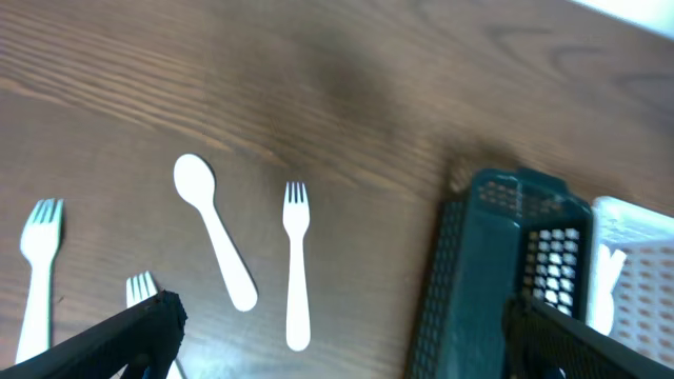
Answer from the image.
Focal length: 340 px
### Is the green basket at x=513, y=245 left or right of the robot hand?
right

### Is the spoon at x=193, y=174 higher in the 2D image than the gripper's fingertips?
yes

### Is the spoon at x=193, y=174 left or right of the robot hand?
left

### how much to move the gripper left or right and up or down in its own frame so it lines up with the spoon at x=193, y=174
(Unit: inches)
5.6 to the left, then 2.4 down

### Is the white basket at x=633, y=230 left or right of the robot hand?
right

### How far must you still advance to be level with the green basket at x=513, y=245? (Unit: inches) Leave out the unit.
9.7

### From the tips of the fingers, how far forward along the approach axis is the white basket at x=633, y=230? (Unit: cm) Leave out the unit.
23.4

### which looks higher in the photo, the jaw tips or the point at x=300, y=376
the jaw tips

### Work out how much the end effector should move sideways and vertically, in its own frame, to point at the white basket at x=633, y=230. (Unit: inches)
12.3 to the right, then 4.9 down

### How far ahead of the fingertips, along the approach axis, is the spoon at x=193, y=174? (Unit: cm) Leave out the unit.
23.4

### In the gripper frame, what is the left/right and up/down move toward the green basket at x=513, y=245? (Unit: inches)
7.7 to the right, then 6.0 down

